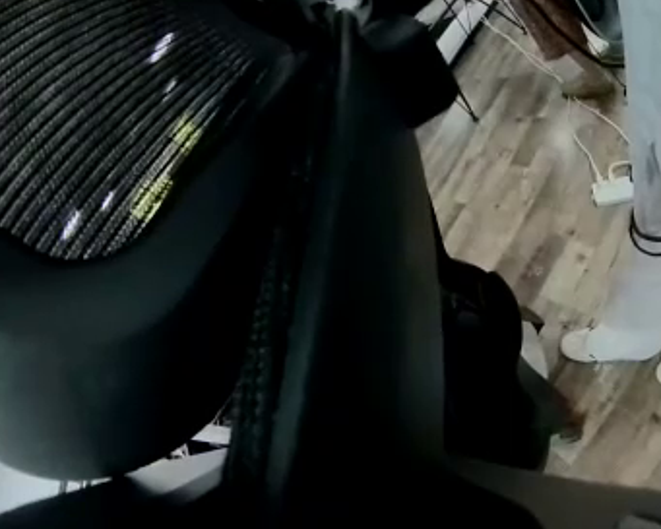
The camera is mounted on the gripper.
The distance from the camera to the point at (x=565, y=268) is 0.87 meters.
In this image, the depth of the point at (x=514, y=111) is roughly 1.31 meters.
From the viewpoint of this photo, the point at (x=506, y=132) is 1.29 meters away.
